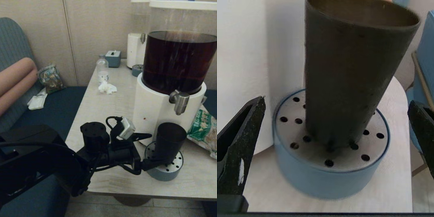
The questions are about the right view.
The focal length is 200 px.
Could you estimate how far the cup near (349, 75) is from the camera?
About 13.6 cm
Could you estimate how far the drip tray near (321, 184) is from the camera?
About 18.9 cm
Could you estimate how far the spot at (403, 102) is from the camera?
About 37.4 cm
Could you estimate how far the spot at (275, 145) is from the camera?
About 21.0 cm
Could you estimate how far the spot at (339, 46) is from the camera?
About 12.3 cm
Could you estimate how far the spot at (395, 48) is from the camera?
About 12.4 cm
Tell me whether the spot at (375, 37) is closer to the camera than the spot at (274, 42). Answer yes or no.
Yes
